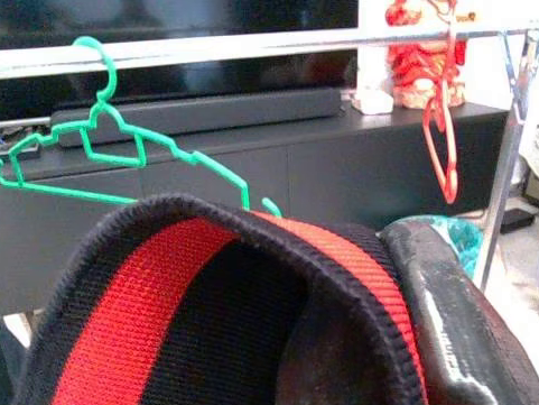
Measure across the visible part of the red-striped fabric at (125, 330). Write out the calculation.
True span ≈ 1.3 cm
Edges: (91, 312), (159, 348)
Span in pixels = √((159 − 91)² + (348 − 312)²) = 77 px
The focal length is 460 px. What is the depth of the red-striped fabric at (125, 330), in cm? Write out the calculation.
Depth = focal length × true span / span in pixels = 460 × 1.3 / 77 = 7.8 cm
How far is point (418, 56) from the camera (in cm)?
139.7
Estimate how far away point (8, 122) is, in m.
1.08
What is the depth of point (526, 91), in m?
0.70
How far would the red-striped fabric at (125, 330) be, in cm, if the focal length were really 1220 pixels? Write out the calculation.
Depth = focal length × true span / span in pixels = 1220 × 1.3 / 77 = 20.6 cm
